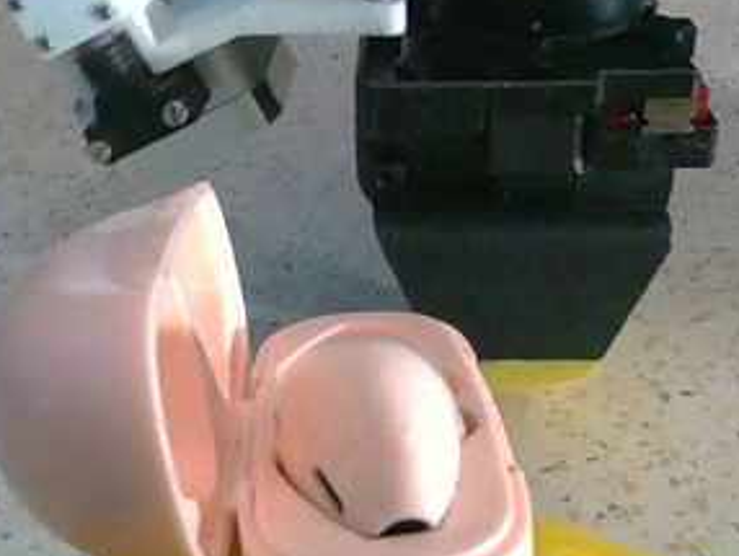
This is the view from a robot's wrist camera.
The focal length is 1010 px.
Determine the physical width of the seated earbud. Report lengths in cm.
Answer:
The width of the seated earbud is 1.3 centimetres.
